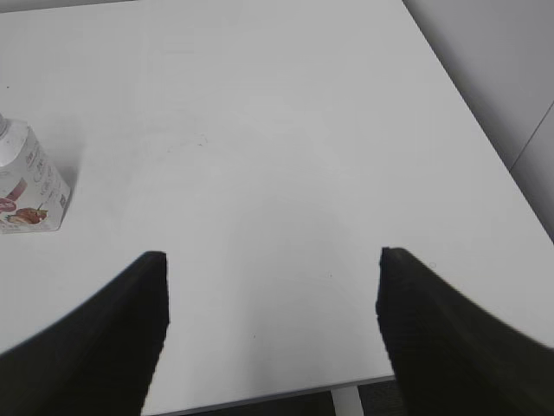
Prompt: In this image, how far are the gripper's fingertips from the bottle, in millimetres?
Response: The Euclidean distance from the gripper fingertips to the bottle is 357 mm.

